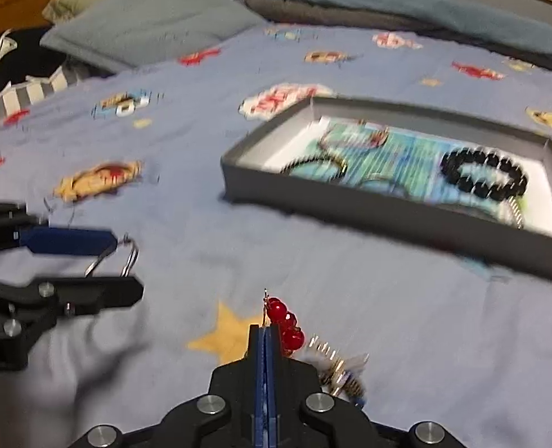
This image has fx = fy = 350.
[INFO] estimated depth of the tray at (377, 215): 23.4 centimeters.
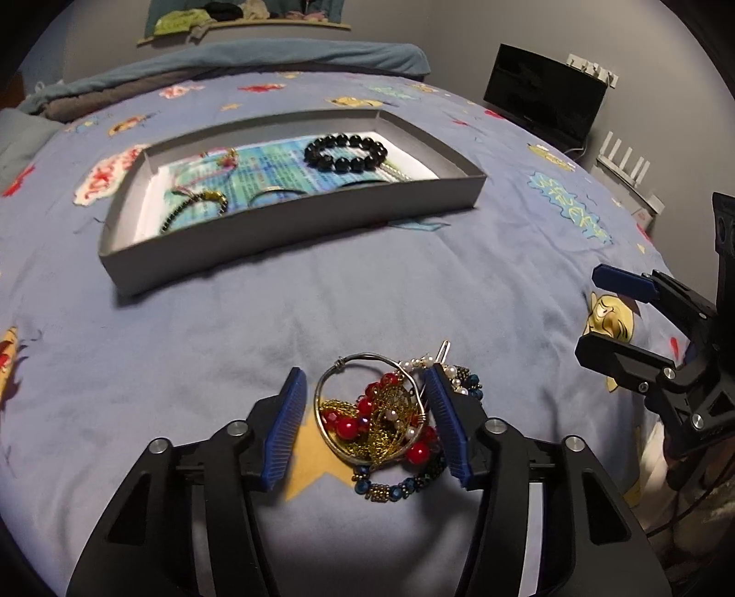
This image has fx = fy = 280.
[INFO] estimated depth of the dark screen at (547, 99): 97.8 centimeters.
